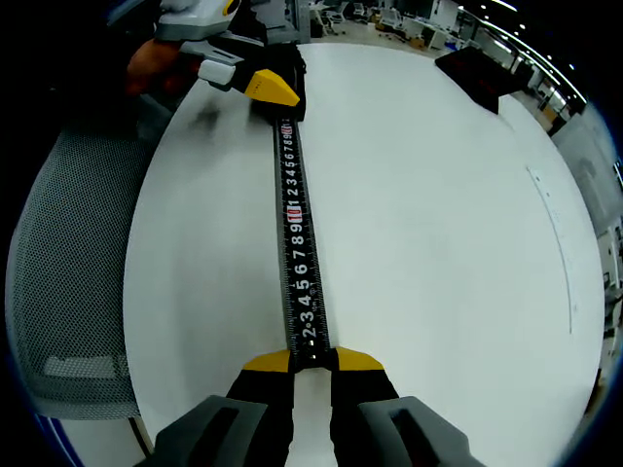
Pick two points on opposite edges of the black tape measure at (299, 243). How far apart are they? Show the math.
True size ≈ 2.3 cm
Edge pixels: (279, 246), (315, 241)
Size in pixels = √((315 − 279)² + (246 − 241)²) = 36 px
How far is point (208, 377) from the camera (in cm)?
11.7
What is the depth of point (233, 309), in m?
0.135
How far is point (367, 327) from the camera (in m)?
0.131
